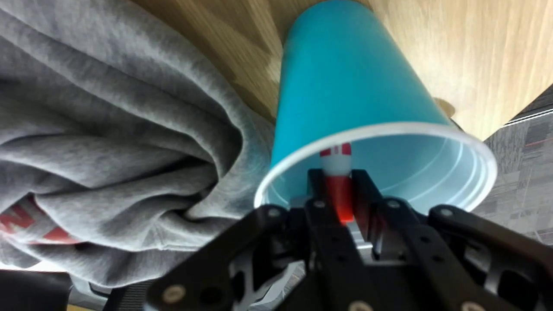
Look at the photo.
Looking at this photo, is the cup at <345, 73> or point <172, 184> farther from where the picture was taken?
point <172, 184>

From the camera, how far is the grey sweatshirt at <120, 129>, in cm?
19.3 centimetres

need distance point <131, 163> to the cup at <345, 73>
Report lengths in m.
0.126 metres

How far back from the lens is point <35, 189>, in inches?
7.6 inches

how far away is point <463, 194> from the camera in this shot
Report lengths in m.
0.150 metres

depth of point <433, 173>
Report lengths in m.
0.166 metres

